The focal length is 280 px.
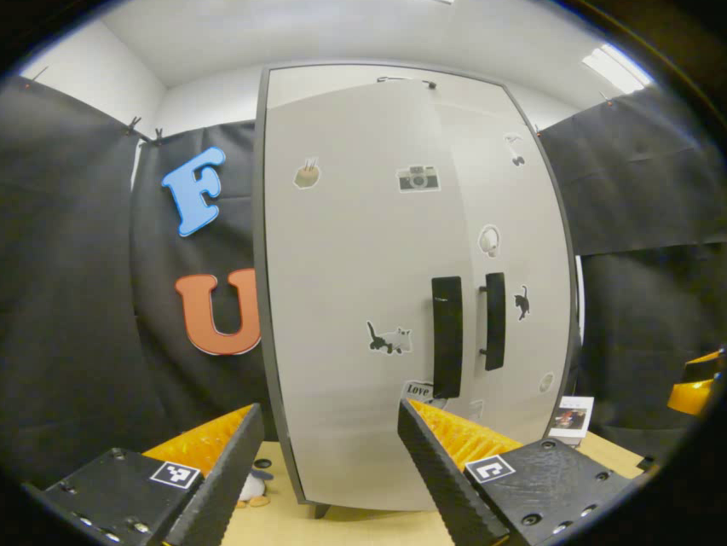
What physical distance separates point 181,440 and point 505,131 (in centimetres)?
58.4

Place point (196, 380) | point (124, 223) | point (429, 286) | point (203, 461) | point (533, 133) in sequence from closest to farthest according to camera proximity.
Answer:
point (203, 461) < point (429, 286) < point (533, 133) < point (124, 223) < point (196, 380)

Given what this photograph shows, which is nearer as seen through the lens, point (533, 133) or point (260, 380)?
point (533, 133)

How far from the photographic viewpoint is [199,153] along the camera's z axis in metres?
0.766

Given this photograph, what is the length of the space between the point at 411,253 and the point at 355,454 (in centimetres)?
31.5

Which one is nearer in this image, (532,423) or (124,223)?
(532,423)

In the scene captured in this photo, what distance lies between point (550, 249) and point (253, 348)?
0.856 m

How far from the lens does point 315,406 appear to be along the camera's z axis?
1.009 feet

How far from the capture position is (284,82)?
347mm

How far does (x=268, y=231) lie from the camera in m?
0.327

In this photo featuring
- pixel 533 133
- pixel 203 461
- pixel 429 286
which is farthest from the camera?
pixel 533 133

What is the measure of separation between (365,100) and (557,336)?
51.8 cm

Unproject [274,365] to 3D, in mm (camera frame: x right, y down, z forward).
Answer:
(-114, 136, 320)

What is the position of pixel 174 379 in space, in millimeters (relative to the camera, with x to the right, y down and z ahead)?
(-664, 427, 727)

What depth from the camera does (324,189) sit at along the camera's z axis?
32.0 cm

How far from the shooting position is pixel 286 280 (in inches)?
12.62

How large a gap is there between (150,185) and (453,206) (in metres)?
0.996

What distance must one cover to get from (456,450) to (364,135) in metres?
0.370

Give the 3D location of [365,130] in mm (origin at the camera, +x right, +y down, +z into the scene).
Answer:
(8, -214, 318)

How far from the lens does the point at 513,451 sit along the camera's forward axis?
64 mm

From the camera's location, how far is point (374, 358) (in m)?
0.303

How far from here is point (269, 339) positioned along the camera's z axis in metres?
0.322

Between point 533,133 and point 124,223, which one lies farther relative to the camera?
point 124,223
